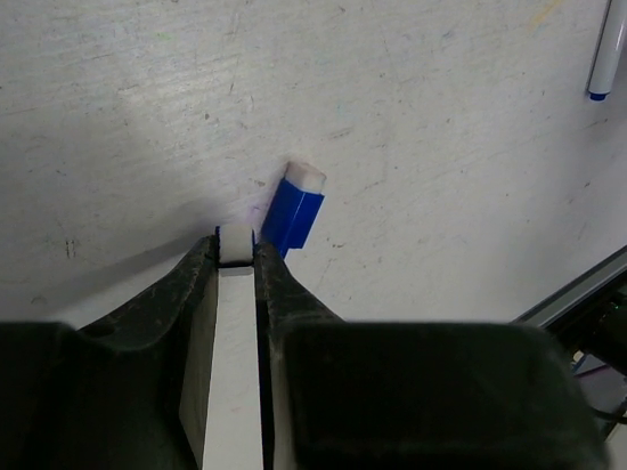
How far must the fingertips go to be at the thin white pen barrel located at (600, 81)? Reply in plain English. From the fingertips, the distance to the thin white pen barrel located at (600, 81) comes to 229 mm.
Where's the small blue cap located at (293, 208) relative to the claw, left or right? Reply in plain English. To grasp the small blue cap located at (293, 208), the jaws have to slide right.
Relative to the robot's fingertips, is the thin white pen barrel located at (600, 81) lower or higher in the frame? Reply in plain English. In the frame, the thin white pen barrel located at (600, 81) appears higher than the robot's fingertips.
